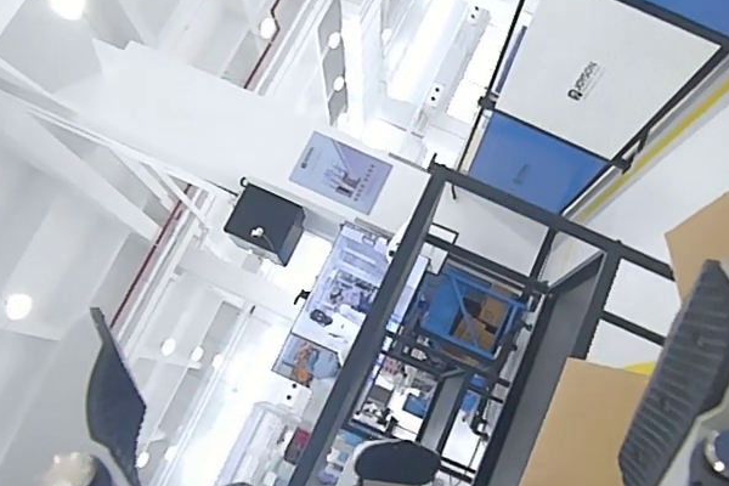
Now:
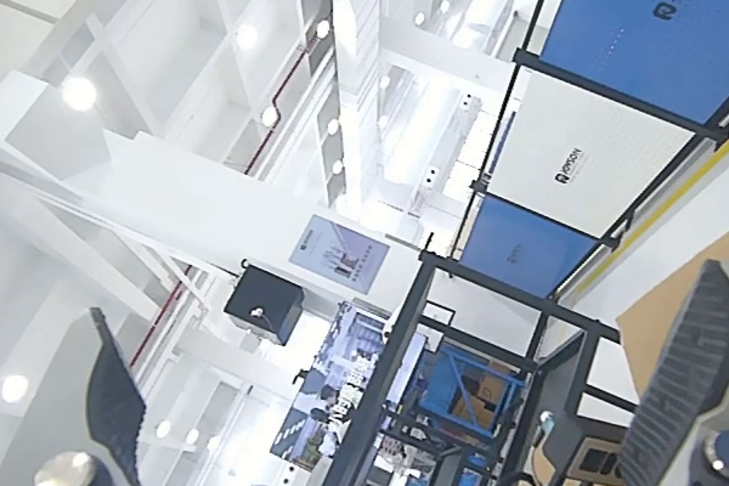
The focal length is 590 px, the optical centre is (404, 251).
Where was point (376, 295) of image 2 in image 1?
[378, 216]
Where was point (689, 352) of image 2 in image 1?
on the gripper
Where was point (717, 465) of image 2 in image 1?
on the gripper
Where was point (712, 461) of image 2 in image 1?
on the gripper
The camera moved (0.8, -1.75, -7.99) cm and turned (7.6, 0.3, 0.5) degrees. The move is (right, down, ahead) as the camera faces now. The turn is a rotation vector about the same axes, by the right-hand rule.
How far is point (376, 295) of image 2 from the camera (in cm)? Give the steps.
In image 1: (378, 216)
Lens distortion: small
With the camera's turn undone = (378, 216) rotated by (-7.6, -0.3, -0.5) degrees = (375, 295)
Shift in x = 375 - 376 = -1 px, too small to triangulate
Depth by eye ≈ 378.2 cm
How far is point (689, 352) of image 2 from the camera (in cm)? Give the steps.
In image 1: it moves with the camera, so can't triangulate
Depth by eye ≈ 9.3 cm
